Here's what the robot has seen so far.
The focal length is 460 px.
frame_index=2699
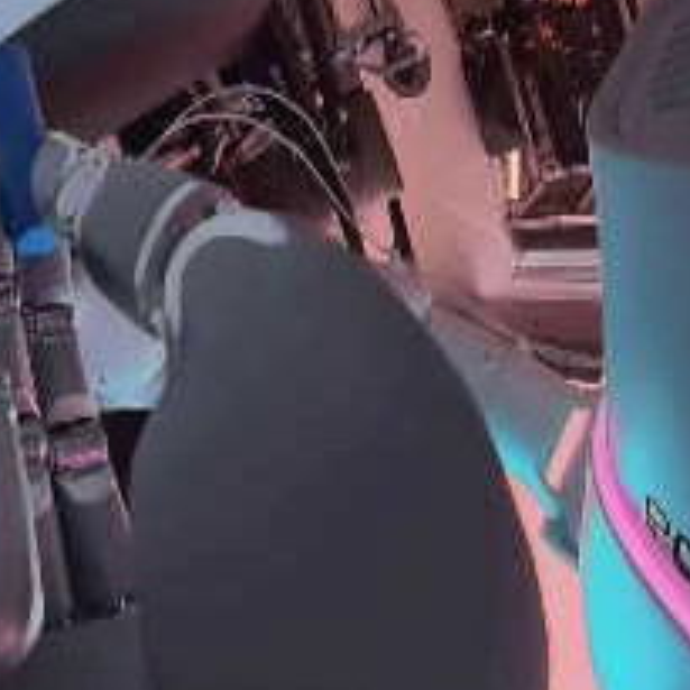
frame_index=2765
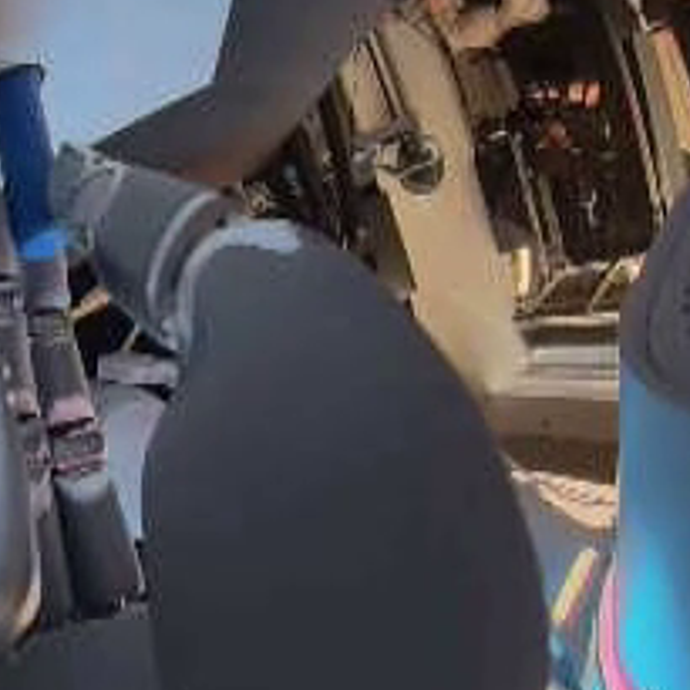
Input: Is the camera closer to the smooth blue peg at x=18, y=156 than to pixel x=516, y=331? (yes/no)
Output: Yes
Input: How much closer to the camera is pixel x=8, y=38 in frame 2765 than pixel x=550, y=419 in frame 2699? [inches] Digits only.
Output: 14.0
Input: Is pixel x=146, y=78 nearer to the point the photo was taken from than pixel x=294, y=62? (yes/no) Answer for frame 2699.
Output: Yes
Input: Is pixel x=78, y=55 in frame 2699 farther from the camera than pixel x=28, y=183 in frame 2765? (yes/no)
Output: Yes
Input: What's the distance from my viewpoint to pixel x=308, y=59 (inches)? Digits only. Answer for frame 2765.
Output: 10.9
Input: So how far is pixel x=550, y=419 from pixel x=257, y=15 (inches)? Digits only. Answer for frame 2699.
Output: 17.7
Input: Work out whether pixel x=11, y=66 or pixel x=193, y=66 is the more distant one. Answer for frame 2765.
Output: pixel x=193, y=66
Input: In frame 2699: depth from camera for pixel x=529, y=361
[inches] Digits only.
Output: 18.4
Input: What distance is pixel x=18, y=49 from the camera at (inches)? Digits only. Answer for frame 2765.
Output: 3.6
